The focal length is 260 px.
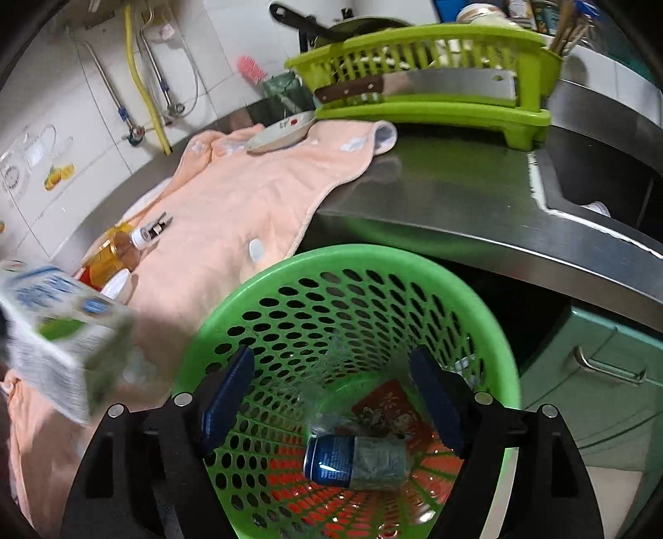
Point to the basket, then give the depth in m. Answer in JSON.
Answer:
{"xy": [290, 265], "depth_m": 0.254}

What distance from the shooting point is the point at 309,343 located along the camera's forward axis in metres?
0.318

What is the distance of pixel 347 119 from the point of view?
36.0 cm

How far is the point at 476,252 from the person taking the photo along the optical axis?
0.178 meters

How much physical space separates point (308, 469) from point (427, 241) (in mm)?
257

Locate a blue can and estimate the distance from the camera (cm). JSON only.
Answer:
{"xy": [331, 460], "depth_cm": 22.2}

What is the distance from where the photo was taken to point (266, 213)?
0.913ft

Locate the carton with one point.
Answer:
(61,336)

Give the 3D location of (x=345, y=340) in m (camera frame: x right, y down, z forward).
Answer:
(0.019, 0.077, 0.329)

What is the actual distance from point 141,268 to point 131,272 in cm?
3.3

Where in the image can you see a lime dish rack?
(422, 54)

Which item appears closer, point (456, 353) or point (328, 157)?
point (456, 353)

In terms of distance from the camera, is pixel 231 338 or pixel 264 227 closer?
pixel 231 338

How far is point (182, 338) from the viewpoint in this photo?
21.6cm

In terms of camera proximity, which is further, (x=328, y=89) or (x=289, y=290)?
(x=328, y=89)

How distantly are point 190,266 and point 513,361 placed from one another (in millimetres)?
298

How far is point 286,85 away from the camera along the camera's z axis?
51.0 cm

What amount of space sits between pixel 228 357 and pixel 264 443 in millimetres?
112

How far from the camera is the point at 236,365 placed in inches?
3.71

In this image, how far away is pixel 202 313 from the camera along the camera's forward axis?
0.762 feet

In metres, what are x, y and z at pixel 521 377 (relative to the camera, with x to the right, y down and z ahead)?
(0.246, 0.123, 0.244)

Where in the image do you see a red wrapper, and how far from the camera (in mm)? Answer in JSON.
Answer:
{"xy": [389, 404], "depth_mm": 296}
